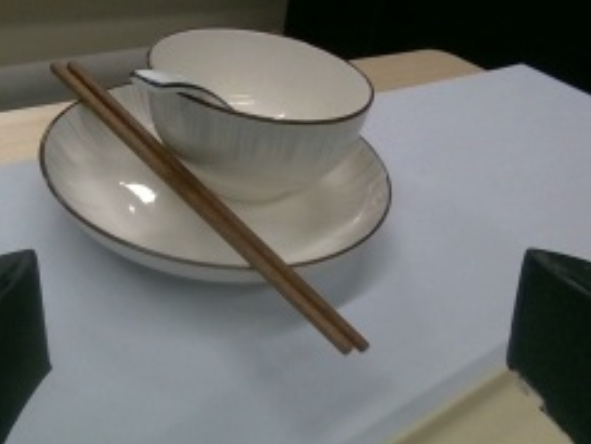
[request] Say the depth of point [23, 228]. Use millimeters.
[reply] 247
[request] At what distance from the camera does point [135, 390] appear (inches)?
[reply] 7.6
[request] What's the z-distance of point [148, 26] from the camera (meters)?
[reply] 1.537
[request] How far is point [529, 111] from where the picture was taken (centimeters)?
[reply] 50.1
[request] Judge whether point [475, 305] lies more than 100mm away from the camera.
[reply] yes
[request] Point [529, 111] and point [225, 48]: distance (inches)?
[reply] 12.2
